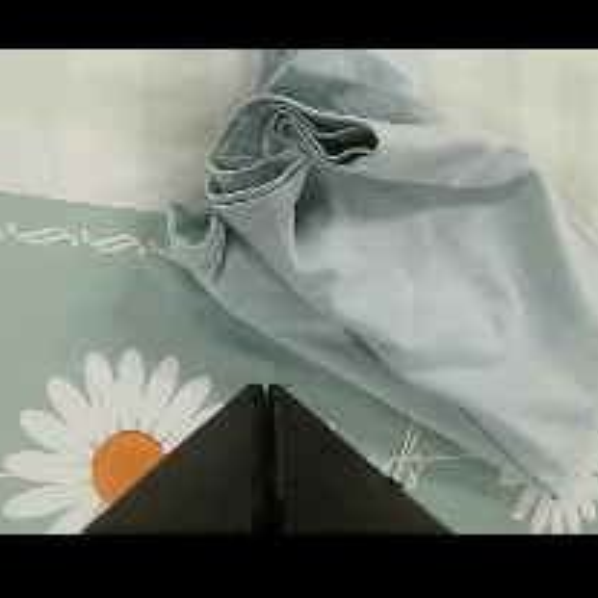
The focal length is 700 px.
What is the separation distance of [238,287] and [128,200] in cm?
7.3

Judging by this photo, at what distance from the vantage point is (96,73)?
35.0 centimetres

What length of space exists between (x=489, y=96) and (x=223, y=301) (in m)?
0.251

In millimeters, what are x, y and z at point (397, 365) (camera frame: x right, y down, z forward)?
(55, 38, 393)

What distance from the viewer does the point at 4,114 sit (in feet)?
1.072

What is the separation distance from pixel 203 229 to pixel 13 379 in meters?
0.123

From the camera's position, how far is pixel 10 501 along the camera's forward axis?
0.316m

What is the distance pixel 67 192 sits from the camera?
0.340 m

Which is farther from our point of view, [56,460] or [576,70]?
[576,70]

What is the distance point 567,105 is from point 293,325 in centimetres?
29.5

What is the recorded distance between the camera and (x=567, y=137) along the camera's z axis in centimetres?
52.5

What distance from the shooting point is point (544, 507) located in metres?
0.487

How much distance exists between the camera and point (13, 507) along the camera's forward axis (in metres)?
0.317

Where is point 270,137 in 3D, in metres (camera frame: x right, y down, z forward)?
(-0.016, -0.088, 0.377)

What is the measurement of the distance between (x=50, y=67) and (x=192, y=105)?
0.075 m

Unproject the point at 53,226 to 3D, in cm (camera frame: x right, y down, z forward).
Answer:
(-12.0, -3.5, 33.5)

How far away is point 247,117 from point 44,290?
14.1cm

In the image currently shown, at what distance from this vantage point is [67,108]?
1.122ft

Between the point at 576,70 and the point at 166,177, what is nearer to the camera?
the point at 166,177

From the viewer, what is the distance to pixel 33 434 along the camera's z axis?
1.062 feet

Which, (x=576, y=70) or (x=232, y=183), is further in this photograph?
(x=576, y=70)
